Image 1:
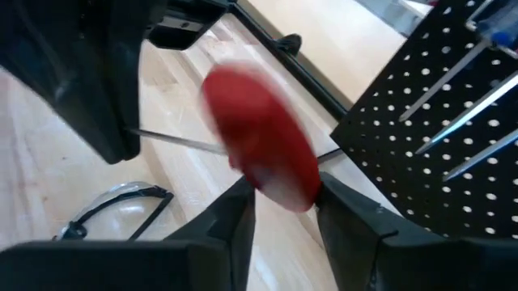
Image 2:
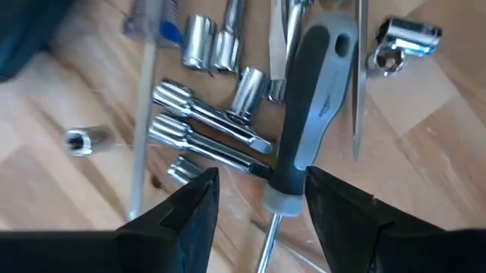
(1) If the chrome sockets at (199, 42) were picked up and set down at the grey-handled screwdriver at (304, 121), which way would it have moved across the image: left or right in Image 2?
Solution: right
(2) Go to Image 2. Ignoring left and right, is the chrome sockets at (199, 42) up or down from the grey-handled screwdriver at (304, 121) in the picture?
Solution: up
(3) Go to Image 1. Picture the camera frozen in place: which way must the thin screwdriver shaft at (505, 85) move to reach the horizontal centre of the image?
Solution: left
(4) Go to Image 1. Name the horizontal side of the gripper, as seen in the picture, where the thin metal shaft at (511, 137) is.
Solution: right
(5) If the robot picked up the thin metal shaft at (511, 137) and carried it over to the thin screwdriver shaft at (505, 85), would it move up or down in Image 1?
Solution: up
